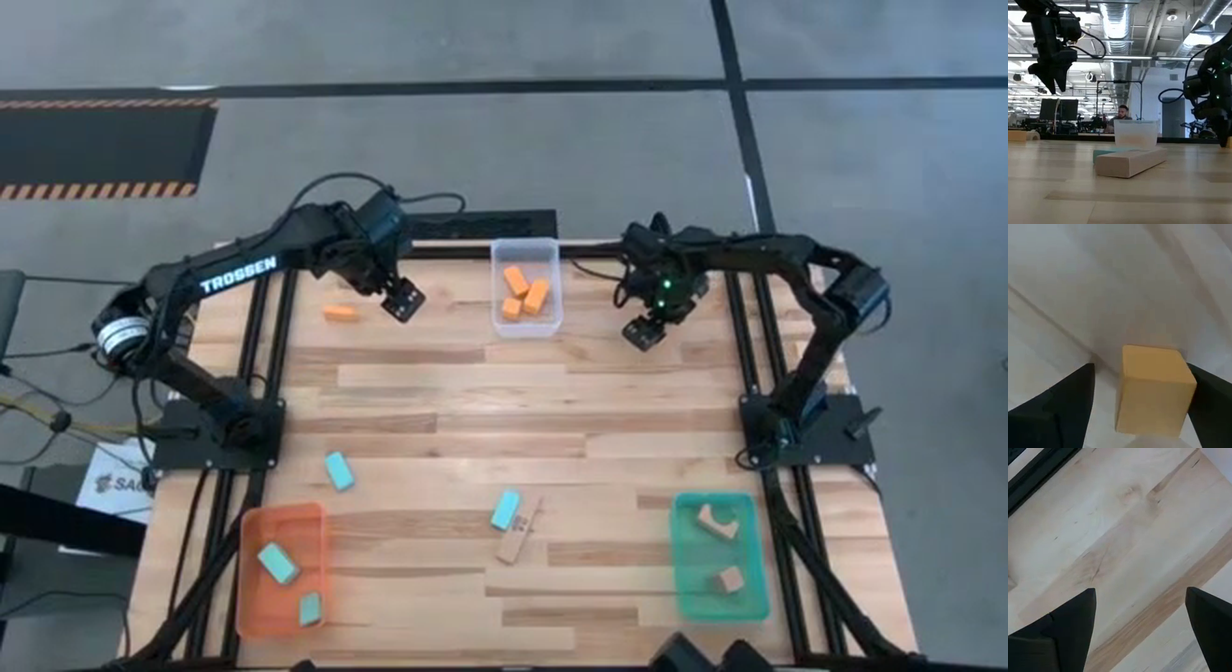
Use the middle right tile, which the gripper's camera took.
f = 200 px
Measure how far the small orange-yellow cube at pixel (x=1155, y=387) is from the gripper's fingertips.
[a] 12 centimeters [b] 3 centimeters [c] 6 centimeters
b
